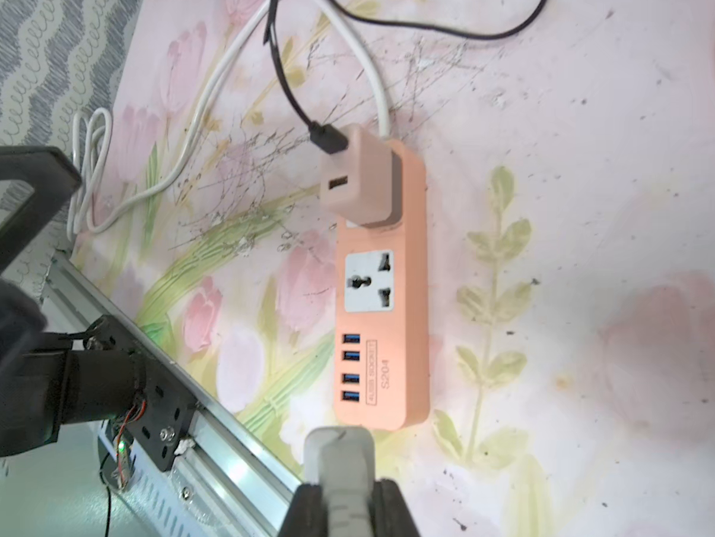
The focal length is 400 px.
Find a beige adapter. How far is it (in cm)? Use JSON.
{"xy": [373, 177], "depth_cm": 20.9}
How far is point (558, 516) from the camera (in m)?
0.20
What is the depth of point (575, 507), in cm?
19.2
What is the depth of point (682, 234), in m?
0.18
